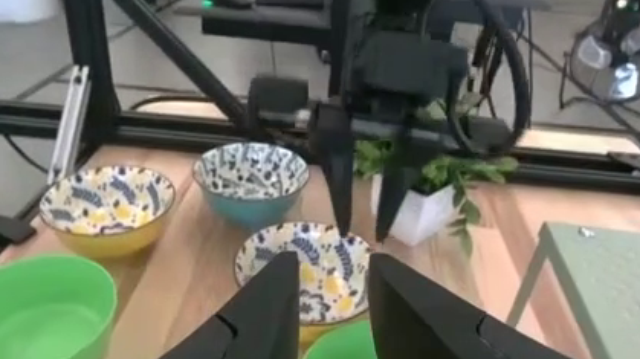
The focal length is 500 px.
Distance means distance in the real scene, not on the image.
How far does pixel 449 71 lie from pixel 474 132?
0.059 meters

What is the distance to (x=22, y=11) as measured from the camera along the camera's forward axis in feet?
12.402

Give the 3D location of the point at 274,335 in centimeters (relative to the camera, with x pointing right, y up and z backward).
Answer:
(-0.6, -2.2, -6.8)

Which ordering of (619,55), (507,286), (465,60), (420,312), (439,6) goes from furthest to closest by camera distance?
(619,55)
(439,6)
(507,286)
(465,60)
(420,312)

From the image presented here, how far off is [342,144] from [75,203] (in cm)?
29.2

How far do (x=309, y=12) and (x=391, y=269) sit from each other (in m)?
1.108

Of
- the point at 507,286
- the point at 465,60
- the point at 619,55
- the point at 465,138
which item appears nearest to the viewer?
the point at 465,60

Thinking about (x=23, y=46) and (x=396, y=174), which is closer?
(x=396, y=174)

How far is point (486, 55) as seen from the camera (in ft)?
4.658

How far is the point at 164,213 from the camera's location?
436 millimetres

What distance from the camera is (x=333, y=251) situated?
43.9 centimetres

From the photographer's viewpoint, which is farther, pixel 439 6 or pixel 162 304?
pixel 439 6

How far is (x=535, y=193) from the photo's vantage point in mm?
632

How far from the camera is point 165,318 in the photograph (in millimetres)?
403

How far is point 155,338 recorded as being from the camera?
0.385 metres

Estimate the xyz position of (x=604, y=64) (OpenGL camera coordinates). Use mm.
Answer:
(1846, 746, -3370)

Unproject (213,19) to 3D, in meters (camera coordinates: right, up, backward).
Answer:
(-0.239, 0.357, -1.099)

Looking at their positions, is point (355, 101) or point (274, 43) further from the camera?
point (274, 43)

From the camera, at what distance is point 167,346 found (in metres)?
0.380

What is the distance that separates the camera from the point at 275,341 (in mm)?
67

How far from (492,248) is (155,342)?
1.136ft

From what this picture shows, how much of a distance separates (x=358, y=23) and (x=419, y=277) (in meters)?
0.292

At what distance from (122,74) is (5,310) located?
2.802 m
